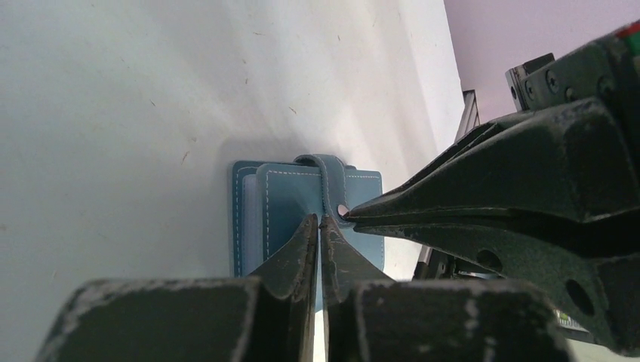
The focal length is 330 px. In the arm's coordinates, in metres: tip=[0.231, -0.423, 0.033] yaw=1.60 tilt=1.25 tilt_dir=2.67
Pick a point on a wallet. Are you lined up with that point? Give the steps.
Wallet: pixel (283, 191)
Going straight down, the gripper lands at: (318, 220)
Gap right in the image ~ -0.019 m
Gap up in the image ~ 0.013 m
Image right, in the arm's axes = (cos(yaw), sin(yaw)) = (cos(1.60), sin(1.60)) = (-0.029, 1.000)
Image up, in the arm's axes = (-sin(yaw), cos(yaw)) = (-1.000, -0.029)
Move = gap right * image right + gap up * image up = -0.019 * (-0.029, 1.000) + 0.013 * (-1.000, -0.029) = (-0.012, -0.019) m
Target = tip + move = (0.231, -0.423) + (-0.012, -0.019) = (0.219, -0.442) m
Length of the move = sqrt((-0.012)**2 + (-0.019)**2) = 0.022 m
Lined up (within 0.02 m)? 0.022 >= 0.02, so no
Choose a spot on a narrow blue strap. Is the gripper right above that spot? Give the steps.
Narrow blue strap: pixel (327, 162)
Going straight down, the gripper lands at: (318, 220)
Gap right in the image ~ 0.012 m
Gap up in the image ~ 0.029 m
Image right, in the arm's axes = (cos(yaw), sin(yaw)) = (cos(1.60), sin(1.60)) = (-0.029, 1.000)
Image up, in the arm's axes = (-sin(yaw), cos(yaw)) = (-1.000, -0.029)
Move = gap right * image right + gap up * image up = 0.012 * (-0.029, 1.000) + 0.029 * (-1.000, -0.029) = (-0.029, 0.011) m
Target = tip + move = (0.231, -0.423) + (-0.029, 0.011) = (0.202, -0.412) m
Length of the move = sqrt((-0.029)**2 + 0.011**2) = 0.031 m
Lined up (within 0.02 m)? 0.031 >= 0.02, so no
